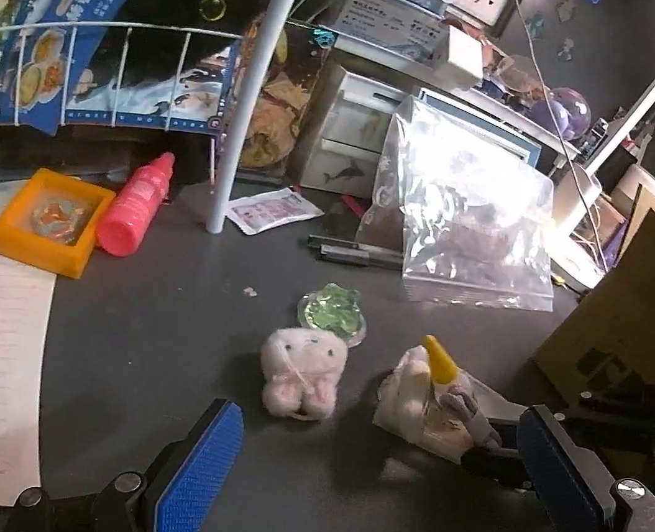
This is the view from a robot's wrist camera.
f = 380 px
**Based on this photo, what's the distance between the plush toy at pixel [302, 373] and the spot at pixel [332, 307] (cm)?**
6.8

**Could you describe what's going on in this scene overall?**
A gripper with blue pads reaches over a dark grey tabletop scattered with small items, including a fuzzy toy, a bottle, a small packet and a clear plastic bag. Behind them are a white wire rack, a small set of drawers and cluttered shelves, with a cardboard box on the right.

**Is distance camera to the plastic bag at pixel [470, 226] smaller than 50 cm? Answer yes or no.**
Yes

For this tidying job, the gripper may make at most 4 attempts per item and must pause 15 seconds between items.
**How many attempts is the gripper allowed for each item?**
The gripper is allowed at most 4 attempts per item.

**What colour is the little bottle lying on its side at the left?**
The bottle is bright pinkish red.

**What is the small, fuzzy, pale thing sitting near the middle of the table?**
It looks like a small plush toy with a rounded head and stubby limbs.

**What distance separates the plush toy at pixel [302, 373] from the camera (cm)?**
18.5

